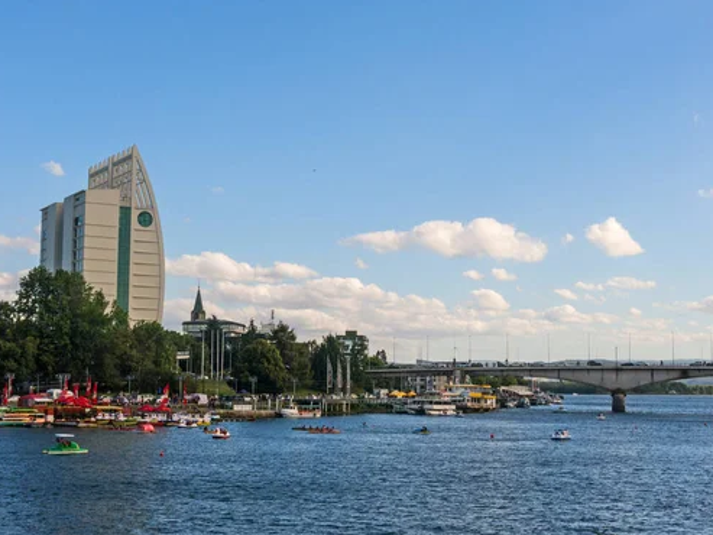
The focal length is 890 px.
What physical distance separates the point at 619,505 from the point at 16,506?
152 feet

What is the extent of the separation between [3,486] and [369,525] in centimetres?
3386

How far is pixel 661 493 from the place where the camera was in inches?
3091

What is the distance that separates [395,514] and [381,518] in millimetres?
2279

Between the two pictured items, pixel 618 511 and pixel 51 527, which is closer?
pixel 51 527

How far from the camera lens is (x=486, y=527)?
59.3 m

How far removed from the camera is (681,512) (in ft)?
221

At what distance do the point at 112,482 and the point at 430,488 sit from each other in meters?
28.4

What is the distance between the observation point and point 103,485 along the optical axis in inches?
3021

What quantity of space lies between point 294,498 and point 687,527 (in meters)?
29.7

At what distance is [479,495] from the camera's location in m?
75.1

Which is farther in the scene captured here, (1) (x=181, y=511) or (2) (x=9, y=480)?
(2) (x=9, y=480)

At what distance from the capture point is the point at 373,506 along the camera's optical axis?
67.6m

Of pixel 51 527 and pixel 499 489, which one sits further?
pixel 499 489

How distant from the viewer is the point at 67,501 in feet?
220

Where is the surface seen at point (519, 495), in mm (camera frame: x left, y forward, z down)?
(-13983, 76046, 19518)

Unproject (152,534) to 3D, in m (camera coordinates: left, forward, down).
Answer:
(12.74, 55.20, 16.68)

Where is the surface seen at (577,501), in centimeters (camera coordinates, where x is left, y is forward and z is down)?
(-1816, 7297, 1919)

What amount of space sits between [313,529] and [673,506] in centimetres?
3087

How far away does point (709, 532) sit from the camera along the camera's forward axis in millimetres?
58766

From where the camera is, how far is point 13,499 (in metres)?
67.4
